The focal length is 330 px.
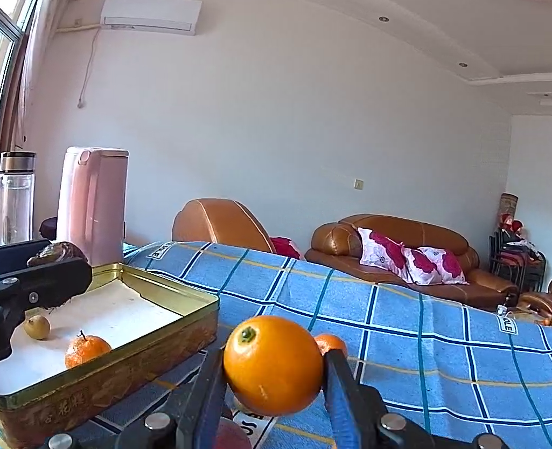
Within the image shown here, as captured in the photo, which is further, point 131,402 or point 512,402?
point 512,402

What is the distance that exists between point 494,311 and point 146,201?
323.0 cm

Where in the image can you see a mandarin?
(87, 351)

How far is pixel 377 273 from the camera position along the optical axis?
7.464 ft

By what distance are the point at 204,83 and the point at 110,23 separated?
0.98m

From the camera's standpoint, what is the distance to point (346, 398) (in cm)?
8.2

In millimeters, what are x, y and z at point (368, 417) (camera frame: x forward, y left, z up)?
(74, -25, -50)

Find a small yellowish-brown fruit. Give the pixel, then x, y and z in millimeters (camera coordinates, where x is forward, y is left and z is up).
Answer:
[37, 326], at (272, 255, -98)

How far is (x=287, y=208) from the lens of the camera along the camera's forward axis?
2874 millimetres

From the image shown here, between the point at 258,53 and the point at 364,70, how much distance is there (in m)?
1.06

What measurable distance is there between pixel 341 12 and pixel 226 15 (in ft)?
3.70

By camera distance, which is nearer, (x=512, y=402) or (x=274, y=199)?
(x=512, y=402)

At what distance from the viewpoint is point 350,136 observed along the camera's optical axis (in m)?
2.98

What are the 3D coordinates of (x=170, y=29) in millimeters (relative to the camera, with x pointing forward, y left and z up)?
(2259, 826, 1611)

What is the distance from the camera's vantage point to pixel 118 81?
225.0 centimetres

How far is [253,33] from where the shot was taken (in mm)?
2533

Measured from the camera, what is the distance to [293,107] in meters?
2.76

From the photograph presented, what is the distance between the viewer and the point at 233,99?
2.59 m

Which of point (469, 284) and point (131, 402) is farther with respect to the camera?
point (469, 284)
